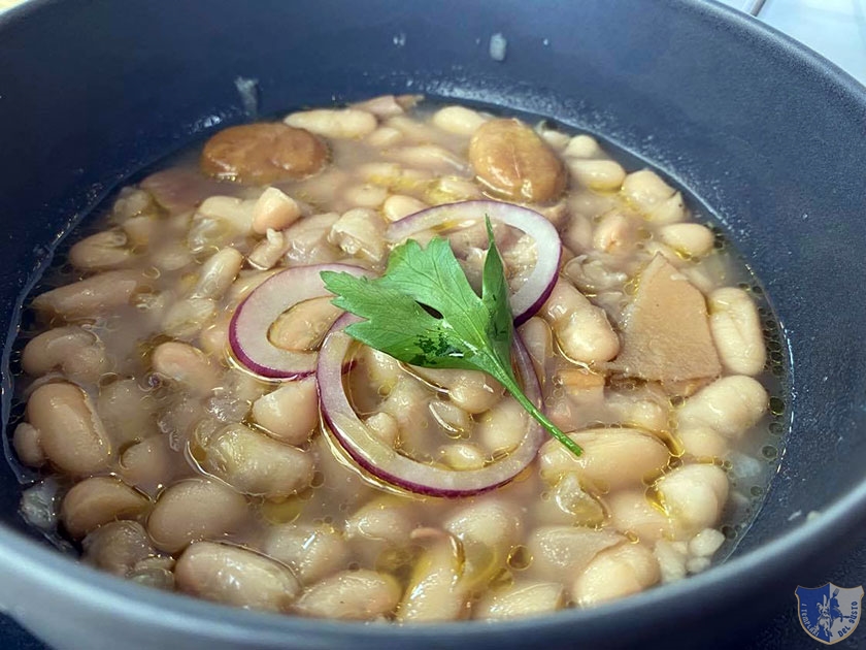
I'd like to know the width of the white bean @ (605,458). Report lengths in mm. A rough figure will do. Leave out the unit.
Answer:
9
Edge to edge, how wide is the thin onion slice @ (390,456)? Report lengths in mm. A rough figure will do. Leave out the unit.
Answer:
32
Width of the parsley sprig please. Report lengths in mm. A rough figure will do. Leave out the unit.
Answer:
25
